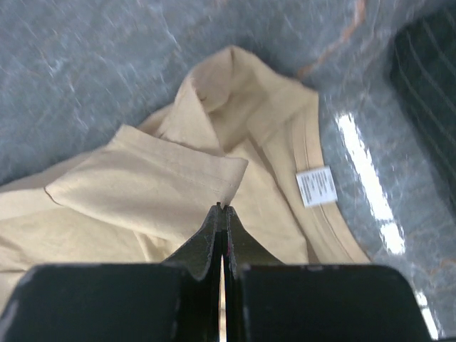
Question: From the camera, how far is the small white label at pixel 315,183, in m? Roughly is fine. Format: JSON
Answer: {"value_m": 0.25}

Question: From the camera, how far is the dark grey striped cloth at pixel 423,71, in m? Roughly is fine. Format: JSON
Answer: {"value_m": 0.18}

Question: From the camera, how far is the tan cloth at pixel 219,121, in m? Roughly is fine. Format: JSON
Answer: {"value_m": 0.25}

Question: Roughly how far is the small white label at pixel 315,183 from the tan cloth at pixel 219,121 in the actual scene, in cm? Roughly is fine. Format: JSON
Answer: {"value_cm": 10}

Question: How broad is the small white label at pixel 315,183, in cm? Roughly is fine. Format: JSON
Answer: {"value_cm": 3}

